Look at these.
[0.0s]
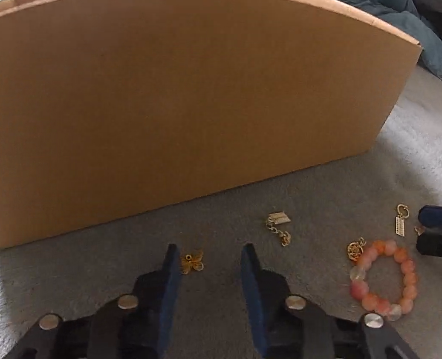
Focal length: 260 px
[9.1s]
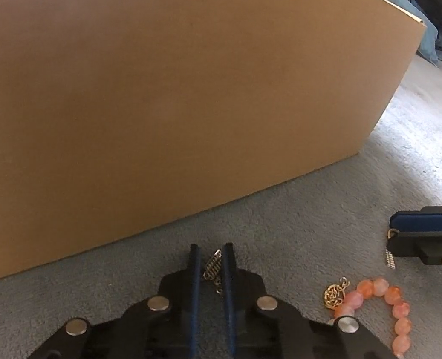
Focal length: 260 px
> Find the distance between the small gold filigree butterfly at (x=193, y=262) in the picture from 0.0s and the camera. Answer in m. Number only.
0.123
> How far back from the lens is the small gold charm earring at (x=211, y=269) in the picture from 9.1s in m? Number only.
0.110
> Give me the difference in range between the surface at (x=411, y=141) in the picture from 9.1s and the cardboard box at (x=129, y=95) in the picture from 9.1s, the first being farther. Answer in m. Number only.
0.146
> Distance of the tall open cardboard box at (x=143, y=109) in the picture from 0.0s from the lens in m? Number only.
0.088
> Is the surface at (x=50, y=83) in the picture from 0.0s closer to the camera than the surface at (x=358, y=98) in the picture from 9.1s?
Yes.
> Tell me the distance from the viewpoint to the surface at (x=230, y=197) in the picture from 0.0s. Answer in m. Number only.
0.154
